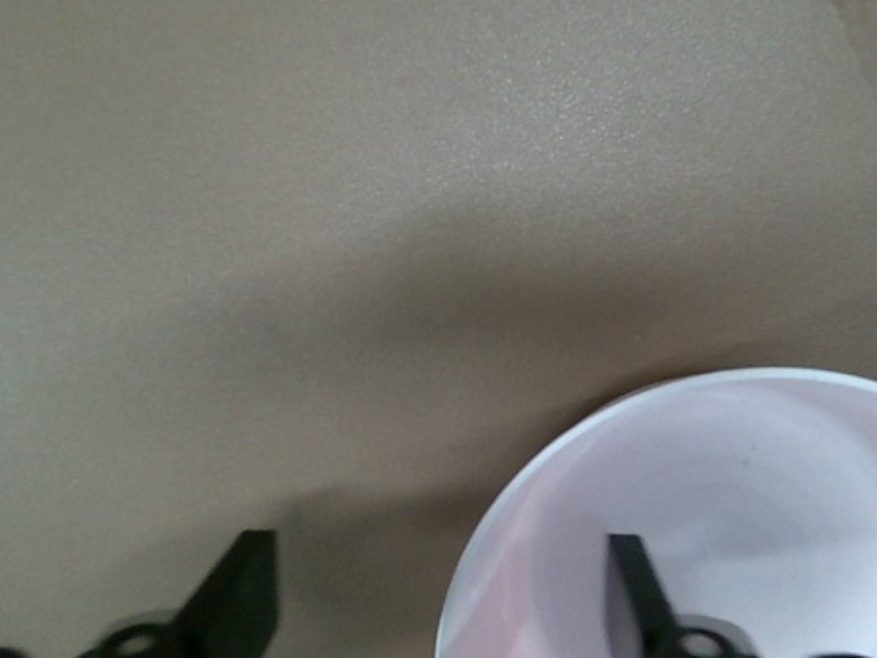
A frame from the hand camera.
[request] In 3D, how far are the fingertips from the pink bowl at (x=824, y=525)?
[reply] 8.7 cm
